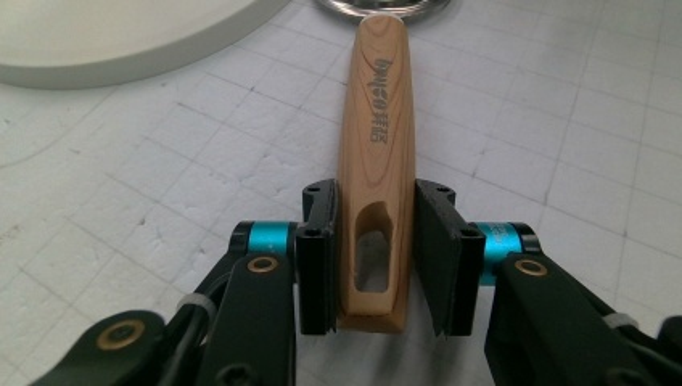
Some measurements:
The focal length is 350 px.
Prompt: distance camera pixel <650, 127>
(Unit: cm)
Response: Around 12.7 centimetres.

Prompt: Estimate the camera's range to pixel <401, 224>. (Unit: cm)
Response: Around 8.2 centimetres.

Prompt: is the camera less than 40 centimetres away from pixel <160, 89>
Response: Yes.

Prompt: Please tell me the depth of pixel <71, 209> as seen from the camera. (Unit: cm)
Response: Around 12.3 centimetres.

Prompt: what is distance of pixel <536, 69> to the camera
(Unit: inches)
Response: Around 5.6 inches.

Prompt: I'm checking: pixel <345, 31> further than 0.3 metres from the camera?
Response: No.

